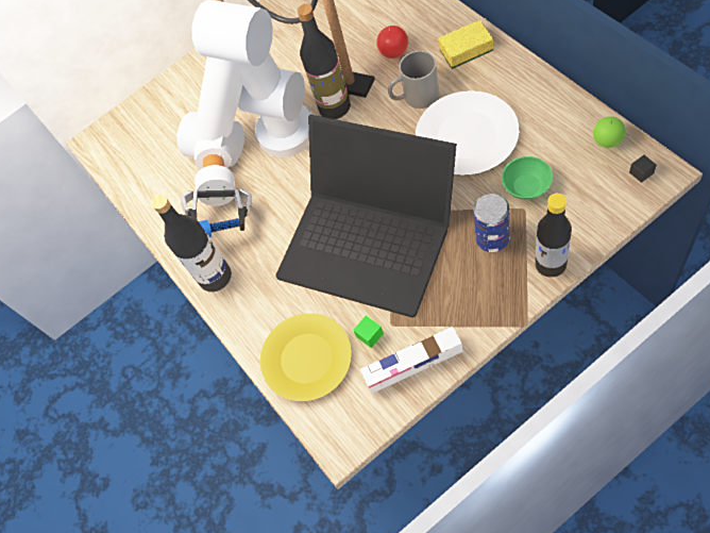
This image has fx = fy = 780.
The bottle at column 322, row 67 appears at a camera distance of 5.4 feet.
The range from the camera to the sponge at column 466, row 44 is 5.8 feet.
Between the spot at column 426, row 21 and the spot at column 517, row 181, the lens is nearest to the spot at column 517, row 181.
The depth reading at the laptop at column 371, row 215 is 5.4 feet.
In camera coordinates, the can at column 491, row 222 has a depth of 4.8 feet.
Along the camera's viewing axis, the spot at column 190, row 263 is 5.0 feet out.
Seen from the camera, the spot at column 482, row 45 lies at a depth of 5.8 feet.
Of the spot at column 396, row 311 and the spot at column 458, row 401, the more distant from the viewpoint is the spot at column 458, row 401.
